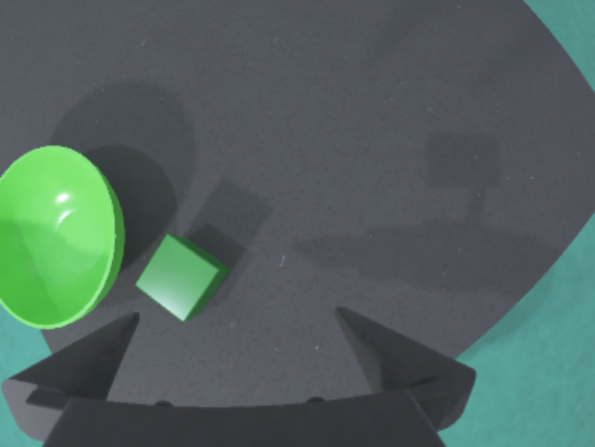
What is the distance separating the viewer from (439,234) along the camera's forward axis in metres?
0.293

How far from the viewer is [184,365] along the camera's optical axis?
0.275m

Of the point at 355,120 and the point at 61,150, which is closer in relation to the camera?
the point at 61,150

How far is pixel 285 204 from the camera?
293 millimetres

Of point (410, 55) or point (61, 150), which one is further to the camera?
point (410, 55)

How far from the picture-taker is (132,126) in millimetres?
298

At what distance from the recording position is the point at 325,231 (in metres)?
0.291

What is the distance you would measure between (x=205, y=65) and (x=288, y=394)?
318 mm

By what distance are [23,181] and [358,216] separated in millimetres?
310

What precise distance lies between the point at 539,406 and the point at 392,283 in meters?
1.192

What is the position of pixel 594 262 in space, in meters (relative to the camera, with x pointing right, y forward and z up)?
(1.149, 0.977, -0.159)

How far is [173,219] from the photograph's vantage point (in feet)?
0.948

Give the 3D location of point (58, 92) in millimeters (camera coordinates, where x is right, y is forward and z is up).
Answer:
(-266, 301, 149)

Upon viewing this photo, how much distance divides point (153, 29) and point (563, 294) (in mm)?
1370

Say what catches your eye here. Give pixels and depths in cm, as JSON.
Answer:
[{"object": "bowl", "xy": [52, 238], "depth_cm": 27.9}, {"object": "cube", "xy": [181, 277], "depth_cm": 23.6}]

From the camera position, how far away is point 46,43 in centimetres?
30.9

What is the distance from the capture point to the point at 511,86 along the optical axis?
31.3 centimetres
